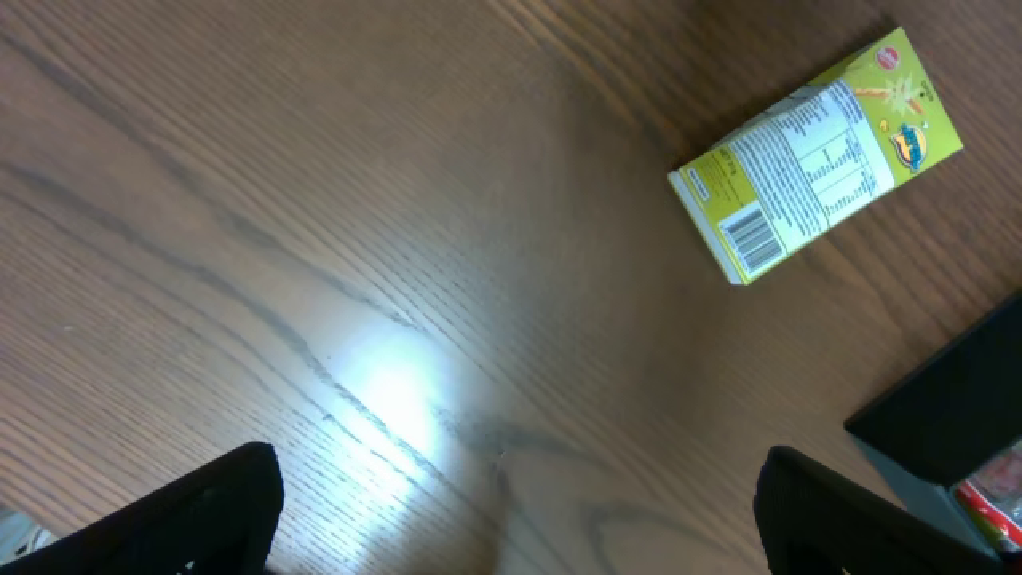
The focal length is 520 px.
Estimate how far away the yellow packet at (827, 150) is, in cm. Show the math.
Physical size: about 15.1 cm
Edge pixels: (701, 231), (931, 85)
Apparent size = sqrt((931 - 701)^2 + (231 - 85)^2) = 272 px
Distance = focal length * physical size / apparent size = 520 * 15.1 / 272 = 28.9 cm
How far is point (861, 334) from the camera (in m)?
0.34
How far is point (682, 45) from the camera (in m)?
0.31
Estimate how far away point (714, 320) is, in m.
0.33
